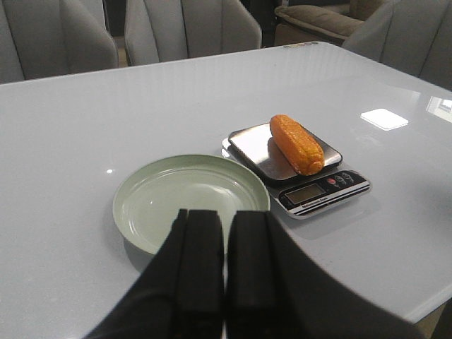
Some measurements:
Would you mind estimating how wide the corn is?
approx. 4.4 cm
